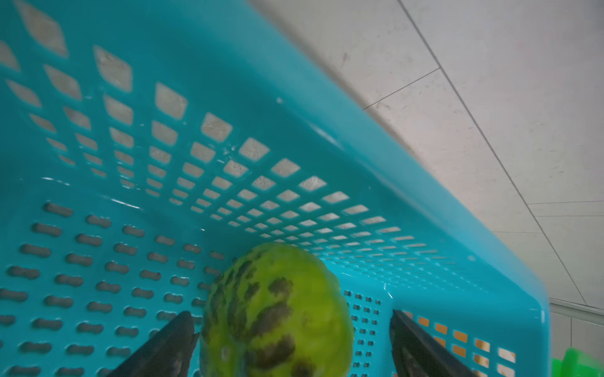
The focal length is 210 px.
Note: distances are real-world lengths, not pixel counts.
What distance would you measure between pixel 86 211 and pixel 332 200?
112 millimetres

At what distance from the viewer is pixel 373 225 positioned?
0.091 meters

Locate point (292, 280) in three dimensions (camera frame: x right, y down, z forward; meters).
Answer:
(0.000, 0.031, 0.084)

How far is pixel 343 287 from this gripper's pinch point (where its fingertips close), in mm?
102

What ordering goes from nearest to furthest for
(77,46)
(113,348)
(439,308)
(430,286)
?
(77,46) < (113,348) < (430,286) < (439,308)

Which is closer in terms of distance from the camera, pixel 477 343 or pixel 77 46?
pixel 77 46

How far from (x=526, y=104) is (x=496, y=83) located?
32 millimetres

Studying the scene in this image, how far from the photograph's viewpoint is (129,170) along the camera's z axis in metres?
0.084

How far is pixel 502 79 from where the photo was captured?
0.167 meters

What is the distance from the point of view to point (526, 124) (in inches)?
7.42

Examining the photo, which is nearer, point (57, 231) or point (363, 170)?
point (363, 170)

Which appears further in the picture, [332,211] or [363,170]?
[332,211]

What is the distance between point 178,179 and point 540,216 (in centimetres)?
42.9

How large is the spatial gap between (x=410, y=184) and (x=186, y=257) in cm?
11.6

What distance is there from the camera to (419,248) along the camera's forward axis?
0.103 m

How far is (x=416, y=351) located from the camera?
0.239 ft

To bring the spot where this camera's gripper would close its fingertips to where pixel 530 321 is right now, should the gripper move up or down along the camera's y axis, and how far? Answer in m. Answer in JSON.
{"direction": "down", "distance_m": 0.034}

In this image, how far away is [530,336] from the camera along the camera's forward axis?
0.153 m

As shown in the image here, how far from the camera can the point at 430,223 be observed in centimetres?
7.9

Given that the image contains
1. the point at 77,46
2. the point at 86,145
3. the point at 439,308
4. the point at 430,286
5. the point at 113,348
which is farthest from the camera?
the point at 439,308

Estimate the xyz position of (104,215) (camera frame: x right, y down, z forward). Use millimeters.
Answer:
(-90, 8, 101)

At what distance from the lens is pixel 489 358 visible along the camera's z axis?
16.5 cm

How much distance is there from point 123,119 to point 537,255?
57.8 cm

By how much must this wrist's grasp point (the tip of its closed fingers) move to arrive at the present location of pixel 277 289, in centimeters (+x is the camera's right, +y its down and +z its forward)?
(-0.6, -1.7, -1.4)

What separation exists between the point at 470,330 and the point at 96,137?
0.267 meters

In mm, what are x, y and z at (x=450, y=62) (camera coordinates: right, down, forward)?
(126, -102, 169)

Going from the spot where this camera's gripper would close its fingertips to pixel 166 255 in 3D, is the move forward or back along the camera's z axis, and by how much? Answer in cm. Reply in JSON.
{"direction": "forward", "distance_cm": 1.9}
